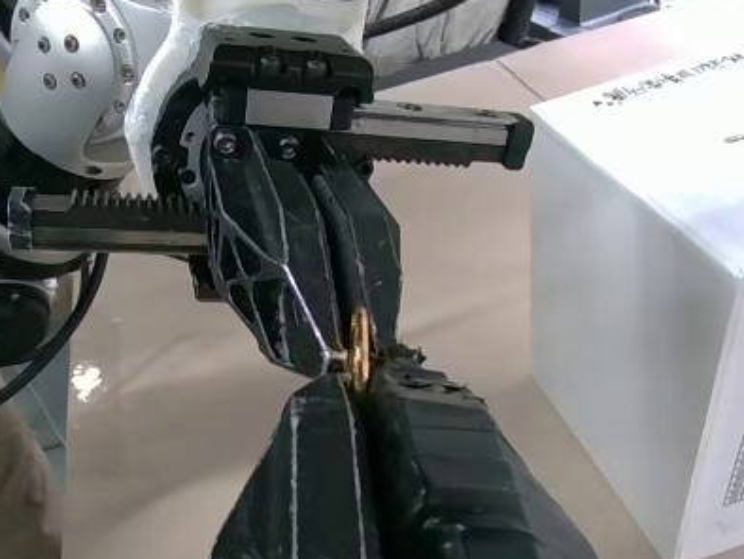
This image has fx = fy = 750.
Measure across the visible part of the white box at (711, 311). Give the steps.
Real span ≈ 19.1 cm
Edges: (711, 53), (711, 554)
Apparent span = 554 - 53 = 501 px
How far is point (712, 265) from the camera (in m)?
0.21
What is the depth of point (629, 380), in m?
0.28
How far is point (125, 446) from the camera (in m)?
0.37
